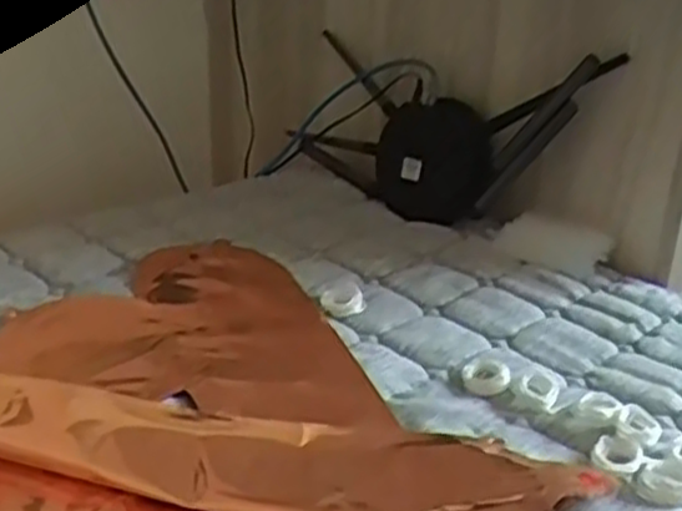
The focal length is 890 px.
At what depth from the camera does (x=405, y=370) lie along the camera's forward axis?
586 millimetres

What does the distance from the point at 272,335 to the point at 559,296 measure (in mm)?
227

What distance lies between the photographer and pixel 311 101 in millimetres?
909

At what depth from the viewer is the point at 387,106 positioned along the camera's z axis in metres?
0.829

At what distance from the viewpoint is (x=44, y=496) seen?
18.36 inches

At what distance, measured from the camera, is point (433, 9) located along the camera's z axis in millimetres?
812

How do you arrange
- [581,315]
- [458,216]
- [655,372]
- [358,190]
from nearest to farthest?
1. [655,372]
2. [581,315]
3. [458,216]
4. [358,190]

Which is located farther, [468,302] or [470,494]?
[468,302]

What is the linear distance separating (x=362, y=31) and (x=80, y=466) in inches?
21.16

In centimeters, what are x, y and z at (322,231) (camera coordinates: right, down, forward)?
(-1.6, -2.1, 76.8)

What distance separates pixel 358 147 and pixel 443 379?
1.128 ft

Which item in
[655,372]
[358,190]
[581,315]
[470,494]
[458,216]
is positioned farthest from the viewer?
[358,190]

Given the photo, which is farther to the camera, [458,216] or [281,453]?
[458,216]

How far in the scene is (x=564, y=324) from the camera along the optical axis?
638 millimetres

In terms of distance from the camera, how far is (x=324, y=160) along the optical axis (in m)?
0.896

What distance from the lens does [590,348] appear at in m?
0.610

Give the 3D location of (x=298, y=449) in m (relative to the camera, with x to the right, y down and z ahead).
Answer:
(-0.023, 0.106, 0.491)

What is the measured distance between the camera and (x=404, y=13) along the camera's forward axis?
83.4 cm

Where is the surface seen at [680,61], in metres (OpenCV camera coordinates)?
(0.249, -0.142, 0.646)

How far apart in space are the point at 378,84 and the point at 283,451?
0.447 m

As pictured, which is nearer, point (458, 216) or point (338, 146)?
point (458, 216)

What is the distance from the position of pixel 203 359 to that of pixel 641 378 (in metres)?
0.287

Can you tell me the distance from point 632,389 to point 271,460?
241 mm
